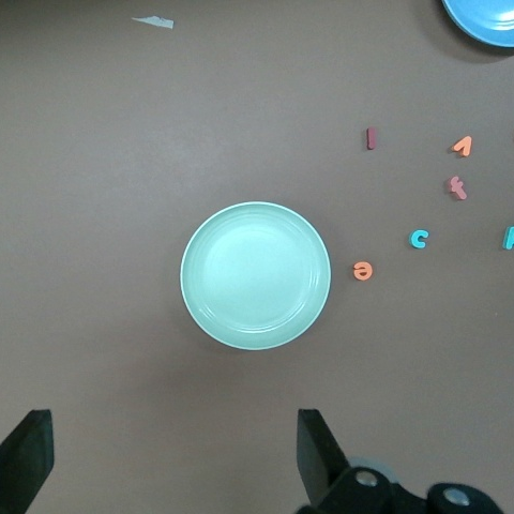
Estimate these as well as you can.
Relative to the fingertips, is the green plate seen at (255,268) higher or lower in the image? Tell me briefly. In the image, the green plate seen at (255,268) appears higher than the fingertips.
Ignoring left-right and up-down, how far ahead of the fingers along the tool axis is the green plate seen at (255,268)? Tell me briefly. 15.9 inches in the pointing direction.
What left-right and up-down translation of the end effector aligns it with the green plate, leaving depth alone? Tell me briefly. That's 3.2 inches to the right and 0.7 inches up.
